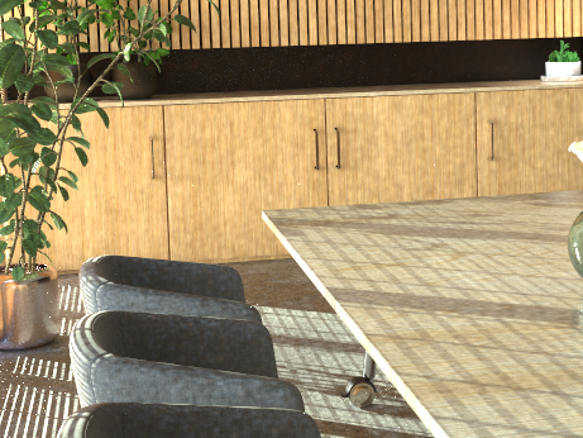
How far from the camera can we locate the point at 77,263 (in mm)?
8551

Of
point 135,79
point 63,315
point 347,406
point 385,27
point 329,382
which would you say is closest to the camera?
point 347,406

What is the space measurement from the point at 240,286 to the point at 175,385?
61.3 inches

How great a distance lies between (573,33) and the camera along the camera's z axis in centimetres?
949

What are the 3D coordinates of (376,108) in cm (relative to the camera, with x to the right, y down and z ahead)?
(66, -86, 871)

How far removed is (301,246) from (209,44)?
15.8 feet

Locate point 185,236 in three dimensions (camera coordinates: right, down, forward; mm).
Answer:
(-802, 123, 8642)

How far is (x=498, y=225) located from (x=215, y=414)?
2250 mm

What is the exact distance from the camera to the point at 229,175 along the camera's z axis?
8622 mm

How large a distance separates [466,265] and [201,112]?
15.6 feet

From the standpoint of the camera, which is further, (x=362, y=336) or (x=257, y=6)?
(x=257, y=6)

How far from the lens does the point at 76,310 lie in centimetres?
747

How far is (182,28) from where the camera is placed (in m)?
8.98

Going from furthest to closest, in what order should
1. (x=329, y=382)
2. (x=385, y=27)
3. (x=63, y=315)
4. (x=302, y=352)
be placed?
(x=385, y=27) > (x=63, y=315) > (x=302, y=352) > (x=329, y=382)

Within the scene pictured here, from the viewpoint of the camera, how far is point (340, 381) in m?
5.78

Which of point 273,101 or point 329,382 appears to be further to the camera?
point 273,101

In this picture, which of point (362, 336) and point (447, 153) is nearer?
point (362, 336)

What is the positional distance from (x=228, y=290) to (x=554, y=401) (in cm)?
223

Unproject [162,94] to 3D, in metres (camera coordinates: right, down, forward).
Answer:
(-1.06, -1.02, 9.24)

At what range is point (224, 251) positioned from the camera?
8709 mm

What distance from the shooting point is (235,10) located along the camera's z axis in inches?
355

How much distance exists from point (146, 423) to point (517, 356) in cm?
96

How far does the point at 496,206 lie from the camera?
5.24 meters
